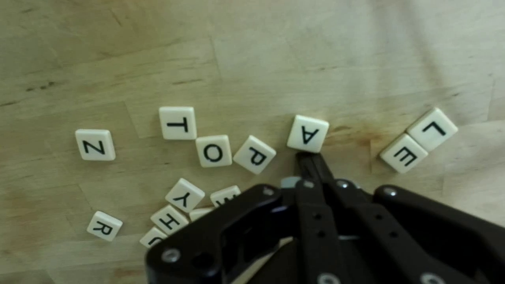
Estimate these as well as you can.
- Teleop here, how wide is the tile so I can set the jaws?
1: 7.9 centimeters 2: 5.0 centimeters 3: 2.0 centimeters 4: 3.1 centimeters
- 3
